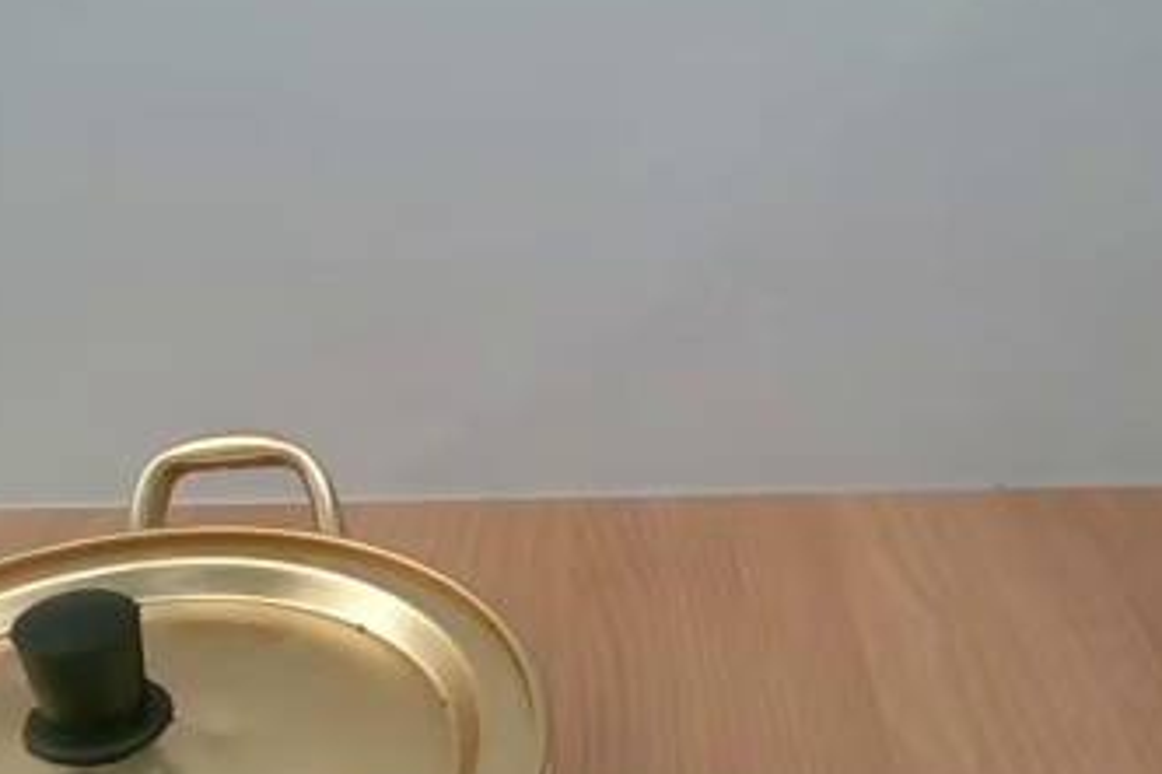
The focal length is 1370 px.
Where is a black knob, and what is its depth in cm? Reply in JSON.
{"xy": [85, 677], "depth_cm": 23.8}
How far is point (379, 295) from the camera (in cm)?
46.7
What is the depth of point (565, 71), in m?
0.426
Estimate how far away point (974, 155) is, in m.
0.434
